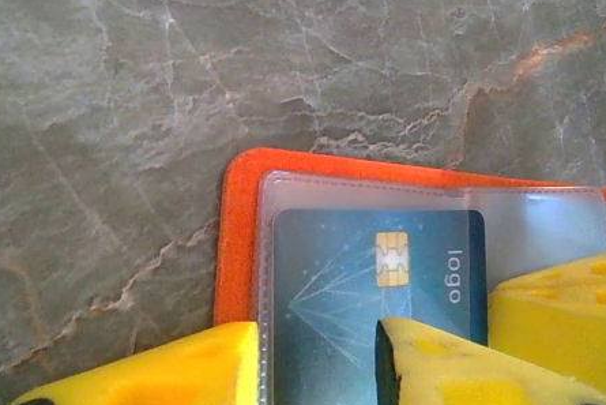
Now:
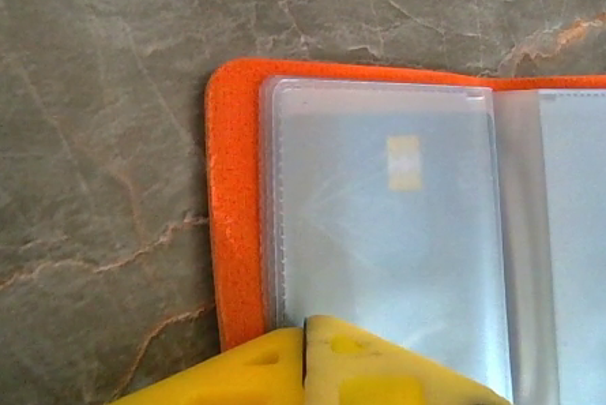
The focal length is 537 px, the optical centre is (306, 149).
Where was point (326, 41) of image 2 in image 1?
[254, 96]
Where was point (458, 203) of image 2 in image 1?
moved
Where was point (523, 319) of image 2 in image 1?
hidden
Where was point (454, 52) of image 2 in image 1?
[400, 94]
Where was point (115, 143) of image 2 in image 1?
[6, 232]
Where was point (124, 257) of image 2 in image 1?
[19, 356]
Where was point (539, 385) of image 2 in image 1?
out of view
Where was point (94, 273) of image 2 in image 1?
out of view
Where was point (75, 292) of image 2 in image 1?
out of view
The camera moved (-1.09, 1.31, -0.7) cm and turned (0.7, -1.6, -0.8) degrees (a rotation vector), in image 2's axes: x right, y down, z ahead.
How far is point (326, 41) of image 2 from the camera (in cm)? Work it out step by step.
In image 1: (254, 96)
Lens distortion: small
Corrected for the turn = (254, 96) rotated by (-0.7, 1.6, 0.8) degrees = (270, 102)
Disparity in y = 102 - 41 = 61 px
Pixels from centre = 102 - 149 = -47 px
Depth = (focal length · move down - pixels from centre · move ahead) / disparity = (537 · 1.31 - (-47) · (-0.7)) / 61 = (703.47 - 32.9) / 61 = 670.57 / 61 = 11.0 cm
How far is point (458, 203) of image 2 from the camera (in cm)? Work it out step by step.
In image 1: it moved, so can't triangulate
Estimated depth ≈ 11.5 cm
